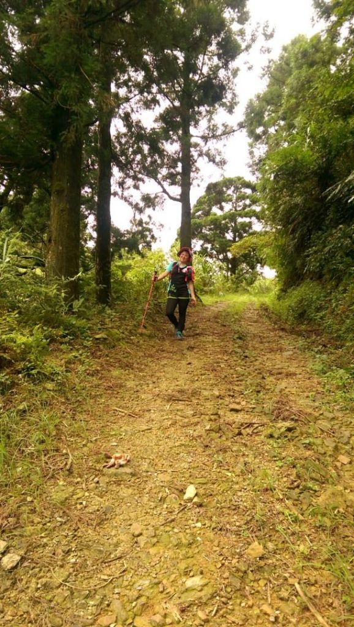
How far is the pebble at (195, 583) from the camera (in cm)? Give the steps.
Edge pixels: (184, 585), (207, 580)
Actual size: about 11.8 cm
Size in the image = sqrt((207 - 184)^2 + (585 - 580)^2) = 24 px
Focal length: about 320 px
Depth = focal length * actual size / size in the image = 320 * 11.8 / 24 = 157.3 cm
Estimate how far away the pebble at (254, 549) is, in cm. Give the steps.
Edge pixels: (261, 544), (249, 557)
Actual size: about 9.8 cm
Size in the image = sqrt((261 - 249)^2 + (557 - 544)^2) = 18 px
Depth = focal length * actual size / size in the image = 320 * 9.8 / 18 = 174.2 cm
